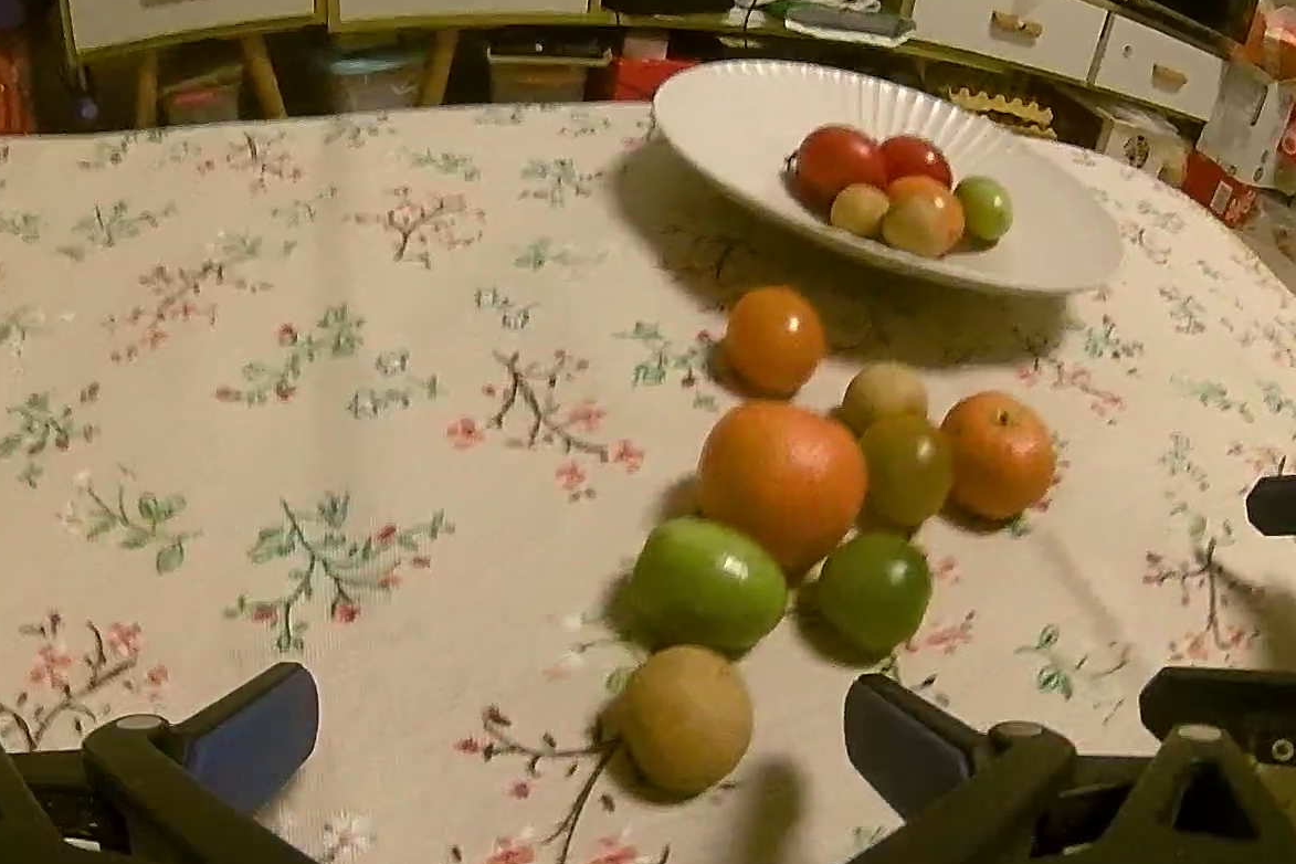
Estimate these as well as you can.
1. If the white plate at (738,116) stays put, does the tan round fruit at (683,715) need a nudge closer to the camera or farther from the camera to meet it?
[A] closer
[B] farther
[B]
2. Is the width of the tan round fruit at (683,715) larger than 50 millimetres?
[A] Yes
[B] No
[B]
